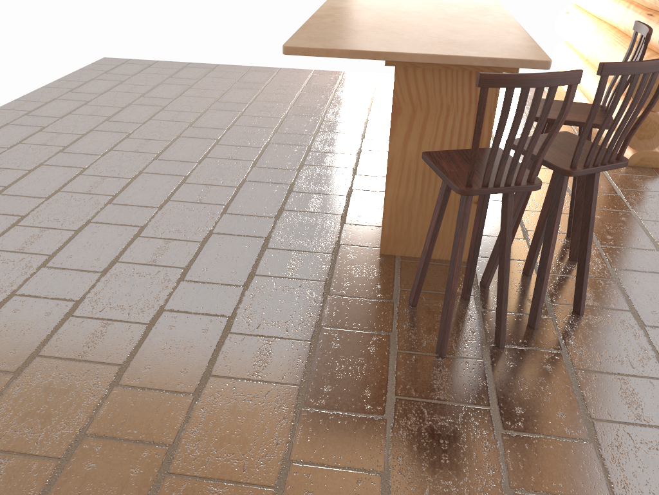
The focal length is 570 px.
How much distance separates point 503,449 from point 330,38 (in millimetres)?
1994

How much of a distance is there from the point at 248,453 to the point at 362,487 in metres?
0.45

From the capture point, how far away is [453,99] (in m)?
2.95

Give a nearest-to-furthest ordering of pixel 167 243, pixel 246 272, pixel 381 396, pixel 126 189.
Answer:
pixel 381 396 → pixel 246 272 → pixel 167 243 → pixel 126 189

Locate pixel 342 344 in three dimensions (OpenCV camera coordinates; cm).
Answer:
(6, 47, 274)

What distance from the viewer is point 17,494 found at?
2.01 meters

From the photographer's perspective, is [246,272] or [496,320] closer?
[496,320]

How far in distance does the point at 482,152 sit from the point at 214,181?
2310 mm

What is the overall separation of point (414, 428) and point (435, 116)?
5.23ft

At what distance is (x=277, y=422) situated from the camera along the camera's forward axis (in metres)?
2.32

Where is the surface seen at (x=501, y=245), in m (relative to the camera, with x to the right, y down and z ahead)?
(0.77, -0.01, 2.56)

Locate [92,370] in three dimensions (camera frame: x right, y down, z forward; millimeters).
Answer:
(-1058, 550, 2546)

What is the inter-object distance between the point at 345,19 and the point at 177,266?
1.71 meters

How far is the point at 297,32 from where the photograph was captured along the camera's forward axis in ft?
9.40

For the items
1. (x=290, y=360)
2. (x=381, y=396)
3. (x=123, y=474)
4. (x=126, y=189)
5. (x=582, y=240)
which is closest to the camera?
(x=123, y=474)

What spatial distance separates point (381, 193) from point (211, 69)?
400 cm

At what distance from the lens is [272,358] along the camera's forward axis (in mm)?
2645

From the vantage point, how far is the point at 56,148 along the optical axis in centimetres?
480

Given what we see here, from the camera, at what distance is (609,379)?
8.47ft

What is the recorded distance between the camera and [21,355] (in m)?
2.62

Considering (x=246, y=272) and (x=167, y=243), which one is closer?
(x=246, y=272)

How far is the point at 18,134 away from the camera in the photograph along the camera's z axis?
5059 mm

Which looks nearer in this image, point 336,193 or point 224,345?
point 224,345
